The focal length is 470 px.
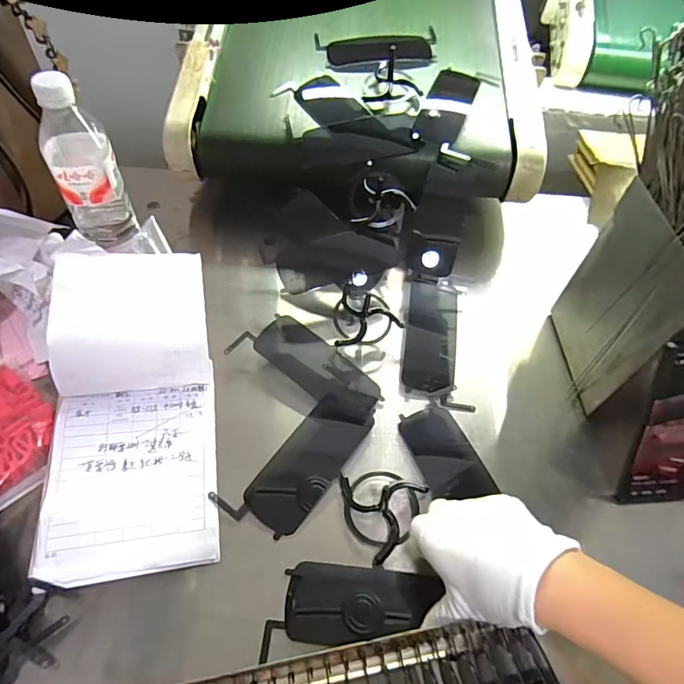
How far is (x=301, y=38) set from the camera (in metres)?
0.686

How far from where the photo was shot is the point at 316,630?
0.561 metres

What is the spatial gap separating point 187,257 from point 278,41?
0.386m

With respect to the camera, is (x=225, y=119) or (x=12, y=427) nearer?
(x=12, y=427)

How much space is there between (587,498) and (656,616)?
0.202 m

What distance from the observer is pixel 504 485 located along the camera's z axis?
45.7cm

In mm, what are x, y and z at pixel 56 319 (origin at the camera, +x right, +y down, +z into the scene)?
(-277, -22, 452)

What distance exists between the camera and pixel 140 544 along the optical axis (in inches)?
15.82

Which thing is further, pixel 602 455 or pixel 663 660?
pixel 602 455

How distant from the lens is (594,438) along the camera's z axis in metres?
0.493

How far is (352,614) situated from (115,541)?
11.92 inches

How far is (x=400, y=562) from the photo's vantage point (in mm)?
422

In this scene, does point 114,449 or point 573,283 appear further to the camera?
point 573,283

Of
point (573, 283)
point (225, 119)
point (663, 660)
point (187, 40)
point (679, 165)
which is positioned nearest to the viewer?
point (663, 660)

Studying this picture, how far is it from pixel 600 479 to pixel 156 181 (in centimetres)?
67.9

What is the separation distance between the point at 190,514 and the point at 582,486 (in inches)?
15.03

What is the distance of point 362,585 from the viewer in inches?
22.34

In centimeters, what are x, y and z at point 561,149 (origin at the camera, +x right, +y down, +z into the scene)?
(40.9, -35.9, 87.2)

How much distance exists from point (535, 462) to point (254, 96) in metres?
0.571

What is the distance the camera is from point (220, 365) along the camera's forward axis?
0.515 m

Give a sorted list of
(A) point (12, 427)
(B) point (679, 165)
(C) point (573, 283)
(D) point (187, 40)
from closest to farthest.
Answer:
1. (B) point (679, 165)
2. (A) point (12, 427)
3. (C) point (573, 283)
4. (D) point (187, 40)

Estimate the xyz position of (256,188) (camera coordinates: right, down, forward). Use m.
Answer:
(-0.112, -0.202, 0.616)

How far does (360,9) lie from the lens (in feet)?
2.394
